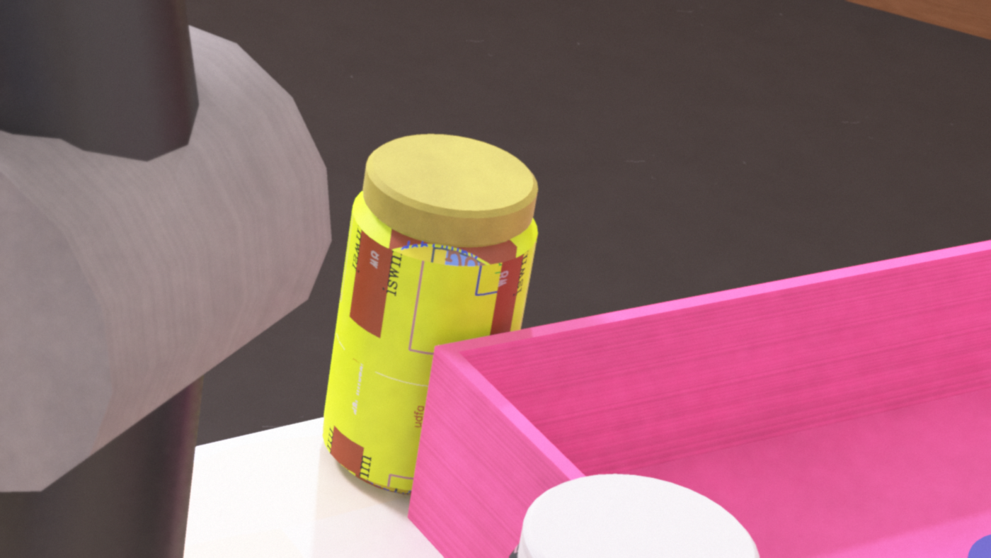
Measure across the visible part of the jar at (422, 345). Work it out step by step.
True span ≈ 13.5 cm
Endpoints: (397, 492), (459, 137)
Span in pixels = √((459 - 397)² + (492 - 137)²) = 360 px
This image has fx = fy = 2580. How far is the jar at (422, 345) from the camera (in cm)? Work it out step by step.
Distance from the camera = focal length · true span / span in pixels = 2580 · 13.5 / 360 = 96.8 cm
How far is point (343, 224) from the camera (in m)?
2.760
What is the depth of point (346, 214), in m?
2.781
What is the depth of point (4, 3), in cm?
65.2
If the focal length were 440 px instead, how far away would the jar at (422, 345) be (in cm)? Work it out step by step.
Distance from the camera = focal length · true span / span in pixels = 440 · 13.5 / 360 = 16.5 cm
